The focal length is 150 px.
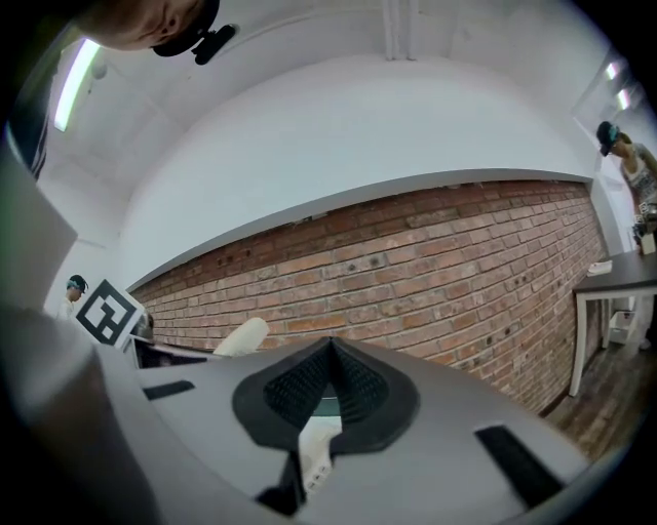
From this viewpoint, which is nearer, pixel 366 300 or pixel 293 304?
pixel 366 300

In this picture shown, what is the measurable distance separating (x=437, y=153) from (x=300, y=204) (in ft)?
1.82

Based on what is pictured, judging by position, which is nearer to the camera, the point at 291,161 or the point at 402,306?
the point at 402,306

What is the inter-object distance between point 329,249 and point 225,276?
0.54m

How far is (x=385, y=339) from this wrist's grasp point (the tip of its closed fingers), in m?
0.50

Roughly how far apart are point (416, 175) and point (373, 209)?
8.25 inches

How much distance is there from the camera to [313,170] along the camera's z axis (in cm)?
52.9

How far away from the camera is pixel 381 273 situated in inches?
21.73

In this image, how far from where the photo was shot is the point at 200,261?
76.0cm

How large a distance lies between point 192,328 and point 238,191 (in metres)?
0.82

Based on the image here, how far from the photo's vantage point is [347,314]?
0.55 meters

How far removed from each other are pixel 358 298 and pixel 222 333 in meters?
0.68

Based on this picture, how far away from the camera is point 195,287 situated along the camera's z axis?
73.8cm

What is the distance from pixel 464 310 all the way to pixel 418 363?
617 mm

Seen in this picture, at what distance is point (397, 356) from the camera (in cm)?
7.7

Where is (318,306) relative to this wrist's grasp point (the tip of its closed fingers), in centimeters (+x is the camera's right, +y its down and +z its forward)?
(-3.5, 11.4, 46.9)

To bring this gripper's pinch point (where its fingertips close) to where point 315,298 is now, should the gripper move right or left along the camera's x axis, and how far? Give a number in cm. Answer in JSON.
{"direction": "left", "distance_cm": 4.7}

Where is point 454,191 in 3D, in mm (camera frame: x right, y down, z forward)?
(553, -316, 546)

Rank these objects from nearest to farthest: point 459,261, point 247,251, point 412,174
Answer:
point 412,174, point 459,261, point 247,251

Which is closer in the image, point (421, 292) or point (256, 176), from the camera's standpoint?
point (421, 292)

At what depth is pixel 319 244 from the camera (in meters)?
0.62

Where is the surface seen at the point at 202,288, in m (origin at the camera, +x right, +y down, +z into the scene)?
(-0.710, 0.148, 0.722)

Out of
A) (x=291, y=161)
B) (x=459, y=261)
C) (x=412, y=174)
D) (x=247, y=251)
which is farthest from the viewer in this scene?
(x=247, y=251)

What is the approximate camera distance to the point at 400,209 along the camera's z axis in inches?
22.83

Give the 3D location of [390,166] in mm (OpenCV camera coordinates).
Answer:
(211, -333, 470)

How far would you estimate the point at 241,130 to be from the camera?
0.73m

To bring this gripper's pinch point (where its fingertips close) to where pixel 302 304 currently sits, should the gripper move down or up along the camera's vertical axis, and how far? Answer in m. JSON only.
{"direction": "down", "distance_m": 0.111}
